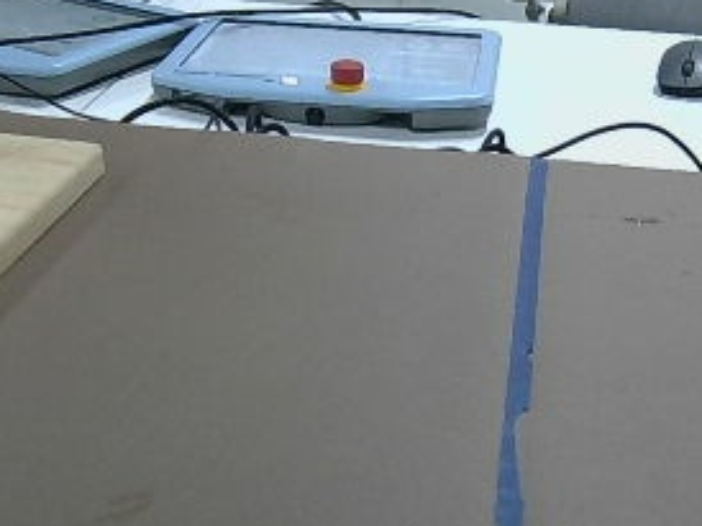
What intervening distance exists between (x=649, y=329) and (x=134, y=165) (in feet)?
0.92

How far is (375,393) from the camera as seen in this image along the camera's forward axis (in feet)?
1.49

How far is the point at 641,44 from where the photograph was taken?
3.829ft

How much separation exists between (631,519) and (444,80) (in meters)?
0.62

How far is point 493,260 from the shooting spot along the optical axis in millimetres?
550

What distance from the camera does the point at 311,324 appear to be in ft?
1.62

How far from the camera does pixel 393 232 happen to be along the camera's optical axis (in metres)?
0.57

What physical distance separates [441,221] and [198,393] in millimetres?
181

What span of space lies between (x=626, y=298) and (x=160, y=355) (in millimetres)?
206

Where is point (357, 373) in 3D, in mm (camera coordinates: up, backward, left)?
(-43, -465, -3)

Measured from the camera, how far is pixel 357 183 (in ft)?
2.02

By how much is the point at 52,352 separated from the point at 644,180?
12.99 inches

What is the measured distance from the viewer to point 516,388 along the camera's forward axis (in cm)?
45.8

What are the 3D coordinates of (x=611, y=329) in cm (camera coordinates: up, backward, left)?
(-2.8, -49.9, -11.1)

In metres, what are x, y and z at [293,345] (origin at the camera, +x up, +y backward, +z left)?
(-0.033, -0.480, 0.023)

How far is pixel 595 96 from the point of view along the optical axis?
1.03m

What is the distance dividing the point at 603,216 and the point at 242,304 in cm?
20.0

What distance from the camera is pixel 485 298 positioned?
1.702ft
